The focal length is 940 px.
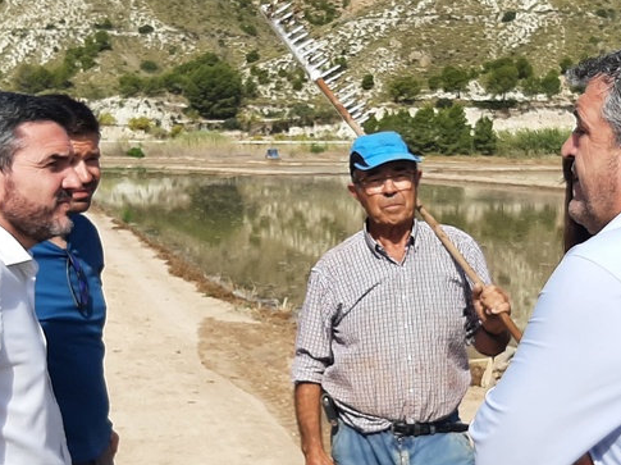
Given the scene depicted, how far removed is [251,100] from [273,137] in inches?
563

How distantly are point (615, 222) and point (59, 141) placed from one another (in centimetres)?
154

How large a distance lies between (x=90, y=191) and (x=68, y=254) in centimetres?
43

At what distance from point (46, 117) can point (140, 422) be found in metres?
5.22

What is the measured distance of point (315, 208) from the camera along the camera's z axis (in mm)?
27934

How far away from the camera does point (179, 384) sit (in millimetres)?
8785

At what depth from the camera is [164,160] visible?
49265 mm

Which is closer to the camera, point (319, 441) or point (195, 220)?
point (319, 441)

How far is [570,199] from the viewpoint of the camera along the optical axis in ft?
7.83

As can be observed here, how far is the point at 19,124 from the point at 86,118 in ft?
3.98

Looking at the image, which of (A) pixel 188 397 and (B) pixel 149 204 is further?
(B) pixel 149 204

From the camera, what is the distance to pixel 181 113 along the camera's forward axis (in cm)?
7224

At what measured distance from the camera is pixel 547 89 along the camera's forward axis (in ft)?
215

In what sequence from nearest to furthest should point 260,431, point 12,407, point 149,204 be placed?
point 12,407 < point 260,431 < point 149,204

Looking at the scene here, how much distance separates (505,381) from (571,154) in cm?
57

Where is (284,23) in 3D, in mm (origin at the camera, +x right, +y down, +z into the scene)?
(-117, -959, 4336)

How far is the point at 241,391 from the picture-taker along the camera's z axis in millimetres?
8747

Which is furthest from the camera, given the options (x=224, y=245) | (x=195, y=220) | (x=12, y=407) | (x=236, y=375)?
(x=195, y=220)

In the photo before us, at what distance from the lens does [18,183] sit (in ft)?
8.39

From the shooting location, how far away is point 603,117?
2039mm

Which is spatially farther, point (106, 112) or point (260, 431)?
point (106, 112)

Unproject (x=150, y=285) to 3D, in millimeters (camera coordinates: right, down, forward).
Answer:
(-2466, 812, 14500)

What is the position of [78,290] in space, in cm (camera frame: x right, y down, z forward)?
(-84, 21, 343)
